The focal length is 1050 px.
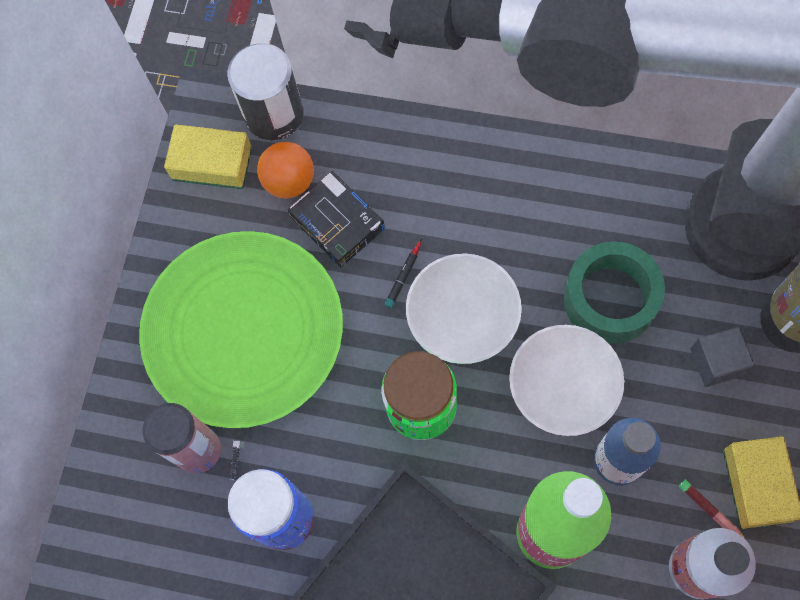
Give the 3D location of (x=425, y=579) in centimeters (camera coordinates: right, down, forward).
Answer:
(2.7, 29.9, 112.2)

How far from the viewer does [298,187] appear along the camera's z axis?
4.029ft

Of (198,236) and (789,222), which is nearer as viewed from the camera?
(789,222)

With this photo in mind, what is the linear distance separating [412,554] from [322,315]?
0.29 meters

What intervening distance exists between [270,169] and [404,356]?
0.946ft

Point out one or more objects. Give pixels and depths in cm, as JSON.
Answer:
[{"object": "sponge", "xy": [208, 156], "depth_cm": 125.0}, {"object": "jar", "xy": [270, 509], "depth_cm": 100.4}]

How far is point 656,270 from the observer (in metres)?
1.17

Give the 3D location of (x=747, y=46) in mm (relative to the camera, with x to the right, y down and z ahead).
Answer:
(280, -204, 845)

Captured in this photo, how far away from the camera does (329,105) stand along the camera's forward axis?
1307 millimetres

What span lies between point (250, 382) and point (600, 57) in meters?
0.56

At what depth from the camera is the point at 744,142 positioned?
3.642 ft

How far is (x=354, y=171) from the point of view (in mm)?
1277

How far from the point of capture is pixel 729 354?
1136 millimetres

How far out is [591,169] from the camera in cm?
126.2

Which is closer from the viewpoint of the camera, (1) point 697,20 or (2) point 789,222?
(1) point 697,20

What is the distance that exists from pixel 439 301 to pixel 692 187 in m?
0.33

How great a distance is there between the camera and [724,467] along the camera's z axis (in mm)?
1145

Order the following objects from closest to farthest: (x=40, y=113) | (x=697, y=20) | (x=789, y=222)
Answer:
1. (x=697, y=20)
2. (x=789, y=222)
3. (x=40, y=113)
